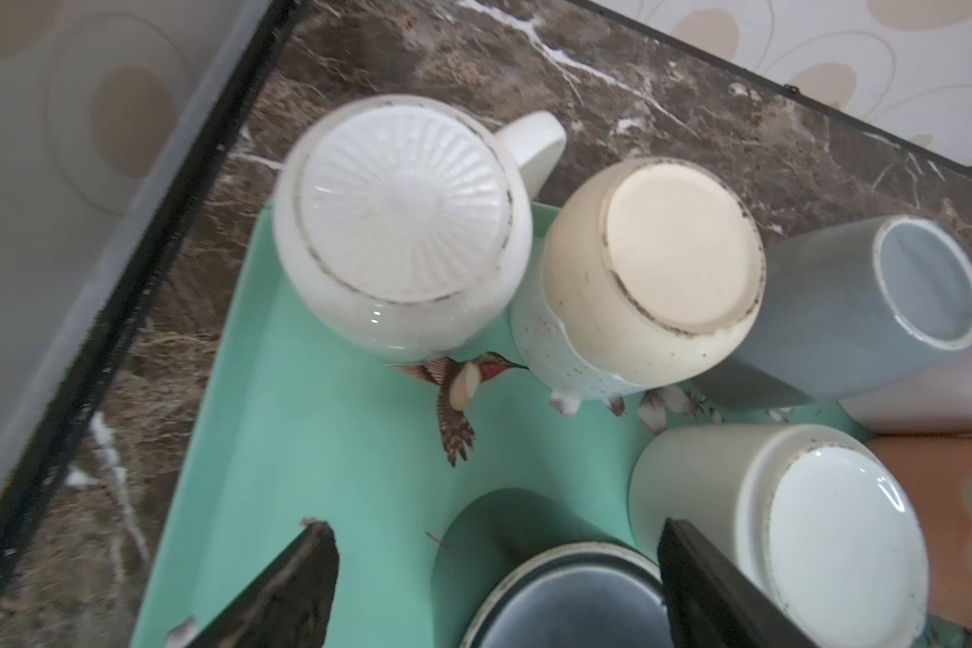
1. Should I advise someone starting from the white mug seen at <403, 193> to search to the right in the image for the grey mug seen at <872, 308>?
Yes.
2. In a y-up frame laid over the photo, is the y component of the offset vector from the white mug seen at <403, 193> toward the grey mug seen at <872, 308> negative or positive?
Negative.
3. Wiping the photo from its left edge toward its right edge, which gets reached sooner, the white mug seen at <403, 193> or the grey mug seen at <872, 308>?
The white mug.
4. Bucketing x into two bins where bin 0 is the left half, which does the part of the teal flowered tray seen at <317, 437> fall in, column 0 or column 1?
Column 0.
